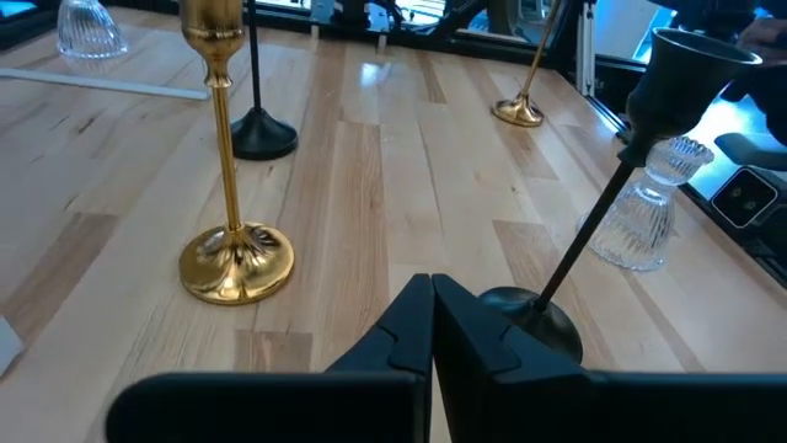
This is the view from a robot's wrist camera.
- Does hugging the left side of the frame give less or more clearance from the gold candle stick holder near column 239, row 256 than hugging the right side?
- Less
- After turning this image 90 degrees to the left, is the black holder near column 263, row 135 in the bottom or top half?
- Bottom
